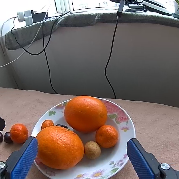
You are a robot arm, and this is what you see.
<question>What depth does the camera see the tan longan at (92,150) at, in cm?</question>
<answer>~18.8 cm</answer>
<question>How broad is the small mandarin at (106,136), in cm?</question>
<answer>~3.6 cm</answer>
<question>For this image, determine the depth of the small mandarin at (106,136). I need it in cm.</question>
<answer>~19.3 cm</answer>
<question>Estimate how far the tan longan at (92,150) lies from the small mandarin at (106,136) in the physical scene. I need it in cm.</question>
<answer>~3.0 cm</answer>
